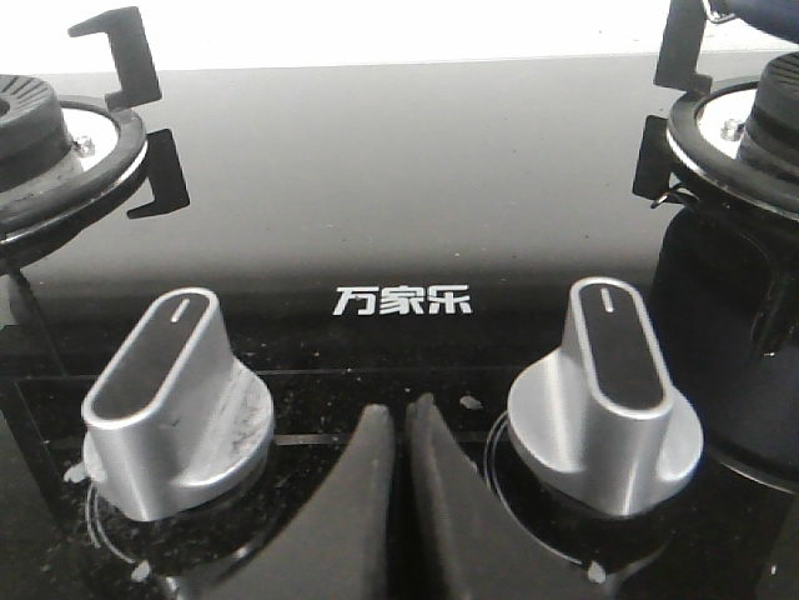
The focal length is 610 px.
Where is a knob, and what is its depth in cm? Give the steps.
Location: (176, 405)
Edges: (125, 339), (215, 499)
Apparent size = √((215 − 125)² + (499 − 339)²) = 184 px
Physical size ≈ 4.3 cm
Depth = focal length × physical size / apparent size = 610 × 4.3 / 184 = 14.3 cm
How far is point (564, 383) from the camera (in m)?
0.14
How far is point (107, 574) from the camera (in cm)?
14.2
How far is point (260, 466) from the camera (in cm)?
16.0
